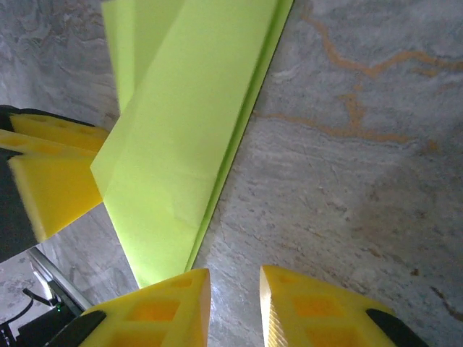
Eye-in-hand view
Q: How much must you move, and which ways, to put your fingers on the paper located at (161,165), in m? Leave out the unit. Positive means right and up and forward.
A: (-0.030, +0.026, +0.036)
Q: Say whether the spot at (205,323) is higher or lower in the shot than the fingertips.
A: lower
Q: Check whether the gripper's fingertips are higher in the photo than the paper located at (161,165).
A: no
